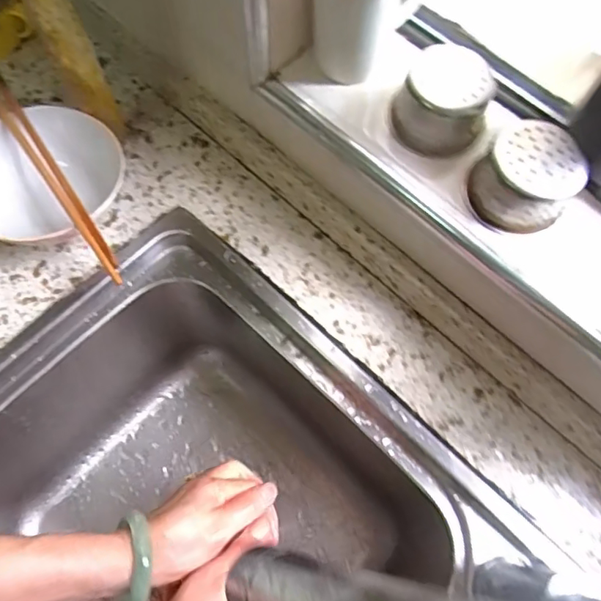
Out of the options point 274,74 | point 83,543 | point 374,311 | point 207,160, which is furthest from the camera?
point 207,160

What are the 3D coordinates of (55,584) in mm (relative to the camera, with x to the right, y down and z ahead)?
(-151, 175, 330)

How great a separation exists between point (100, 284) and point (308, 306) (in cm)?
18.1

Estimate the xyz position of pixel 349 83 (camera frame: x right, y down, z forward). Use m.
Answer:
(0.039, -0.172, 0.423)

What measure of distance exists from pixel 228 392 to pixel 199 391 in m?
0.034

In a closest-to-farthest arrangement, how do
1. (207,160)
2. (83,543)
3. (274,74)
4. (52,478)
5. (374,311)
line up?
(83,543)
(274,74)
(374,311)
(207,160)
(52,478)

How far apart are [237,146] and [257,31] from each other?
0.429 ft

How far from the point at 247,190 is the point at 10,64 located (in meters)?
0.291

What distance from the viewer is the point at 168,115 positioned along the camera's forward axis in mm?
540

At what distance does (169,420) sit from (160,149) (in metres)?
0.308

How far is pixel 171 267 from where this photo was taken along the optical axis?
494 millimetres

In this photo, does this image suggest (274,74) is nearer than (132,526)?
No

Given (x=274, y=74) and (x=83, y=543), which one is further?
(x=274, y=74)

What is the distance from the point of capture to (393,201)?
0.411 metres

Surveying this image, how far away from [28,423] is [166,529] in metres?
0.203

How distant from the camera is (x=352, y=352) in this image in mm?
455

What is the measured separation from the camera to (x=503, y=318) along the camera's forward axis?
407mm

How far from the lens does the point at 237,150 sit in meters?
0.504

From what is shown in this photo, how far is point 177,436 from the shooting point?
62.8cm

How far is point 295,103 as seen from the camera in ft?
1.383

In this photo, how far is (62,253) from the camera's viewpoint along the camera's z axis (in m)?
0.480

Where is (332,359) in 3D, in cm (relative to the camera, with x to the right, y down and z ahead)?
(2.7, 5.0, 45.4)

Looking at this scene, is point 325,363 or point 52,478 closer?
point 325,363
